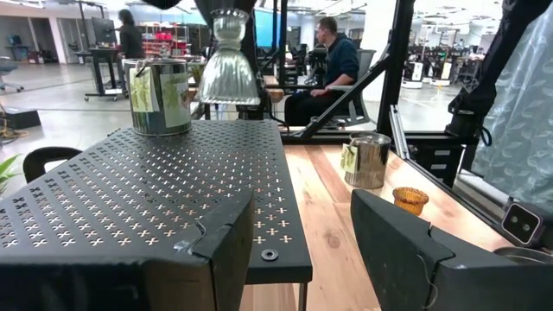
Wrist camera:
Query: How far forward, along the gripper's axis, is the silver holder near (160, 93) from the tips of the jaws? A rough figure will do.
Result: 10 in.
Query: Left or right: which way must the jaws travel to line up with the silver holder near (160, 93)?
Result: Left.
